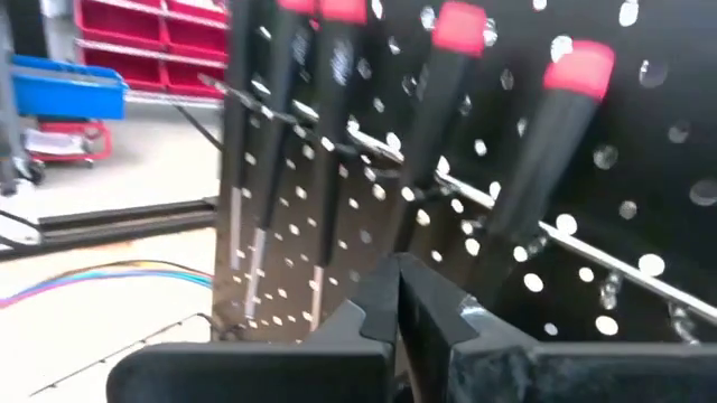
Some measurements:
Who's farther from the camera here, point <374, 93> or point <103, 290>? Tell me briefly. Point <103, 290>, I'd say.
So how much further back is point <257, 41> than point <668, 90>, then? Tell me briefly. Approximately 7.6 centimeters.
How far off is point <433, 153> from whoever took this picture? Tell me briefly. It's about 11.6 centimeters away.
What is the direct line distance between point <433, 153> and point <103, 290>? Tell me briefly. Straight line: 51.3 centimeters.
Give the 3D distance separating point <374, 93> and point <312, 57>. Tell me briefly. Roughly 3.1 centimeters in a straight line.
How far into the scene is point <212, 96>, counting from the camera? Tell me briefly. The depth is 334.8 centimeters.
